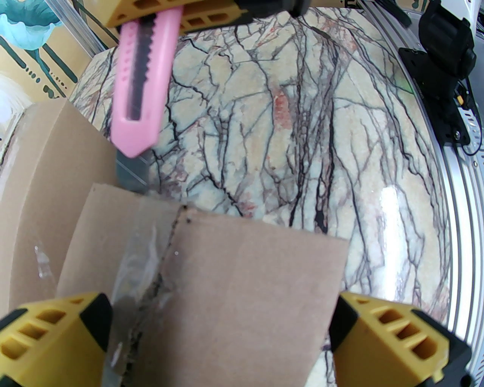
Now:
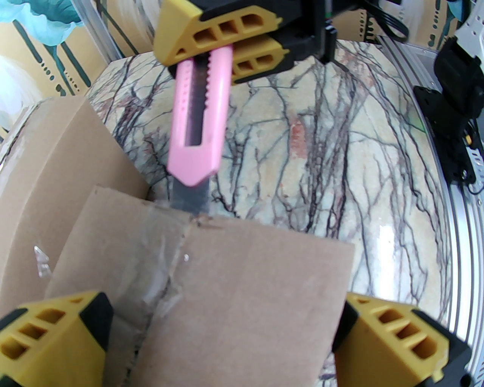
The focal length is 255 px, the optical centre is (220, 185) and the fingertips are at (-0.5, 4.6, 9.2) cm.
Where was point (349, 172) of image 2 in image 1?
[336, 139]
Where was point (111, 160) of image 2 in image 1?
[99, 153]
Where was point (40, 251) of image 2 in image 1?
[41, 251]
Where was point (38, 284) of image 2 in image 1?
[40, 285]
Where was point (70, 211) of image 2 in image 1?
[66, 208]
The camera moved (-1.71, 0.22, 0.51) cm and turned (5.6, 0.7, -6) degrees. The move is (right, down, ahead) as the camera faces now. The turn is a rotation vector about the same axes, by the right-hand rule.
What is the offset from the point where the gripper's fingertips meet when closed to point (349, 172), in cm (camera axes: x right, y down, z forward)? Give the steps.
Same point in image 1: (336, 139)
Lens distortion: too large to triangulate
Depth by eye ~ 27.4 cm
Right of the camera ~ 15.5 cm
Down from the camera ~ -1.5 cm
From the fingertips = (right, down, depth) - fingertips = (15.5, -1.5, 27.4) - (-0.5, 4.6, 9.2) = (16.0, -6.1, 18.2) cm
Would the fingertips close on that exact spot? no
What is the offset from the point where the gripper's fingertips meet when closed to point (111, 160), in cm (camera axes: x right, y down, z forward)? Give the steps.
Same point in image 1: (99, 153)
Lens distortion: too large to triangulate
Depth by eye ~ 24.3 cm
Right of the camera ~ -11.2 cm
Down from the camera ~ -2.7 cm
From the fingertips = (right, down, depth) - fingertips = (-11.2, -2.7, 24.3) - (-0.5, 4.6, 9.2) = (-10.7, -7.3, 15.1) cm
Would the fingertips close on that exact spot? no
